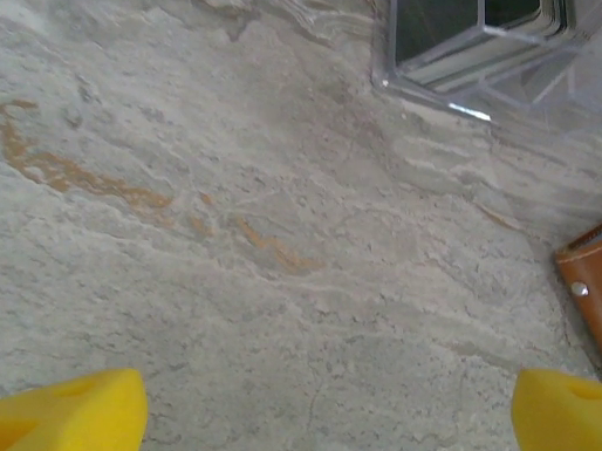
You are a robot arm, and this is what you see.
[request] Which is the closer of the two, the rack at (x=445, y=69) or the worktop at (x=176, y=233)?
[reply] worktop
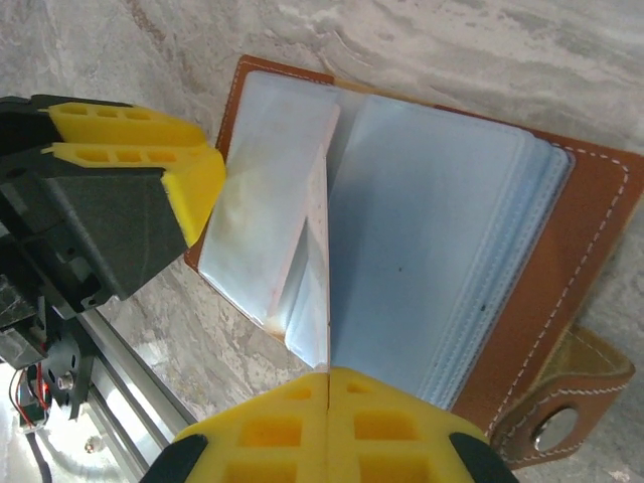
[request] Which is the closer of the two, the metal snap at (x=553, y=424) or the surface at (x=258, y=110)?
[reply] metal snap at (x=553, y=424)
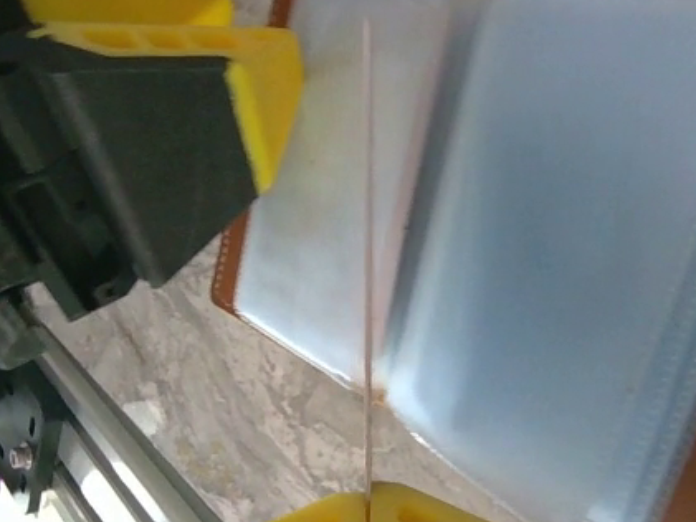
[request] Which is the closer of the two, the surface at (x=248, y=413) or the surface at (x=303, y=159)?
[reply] surface at (x=303, y=159)
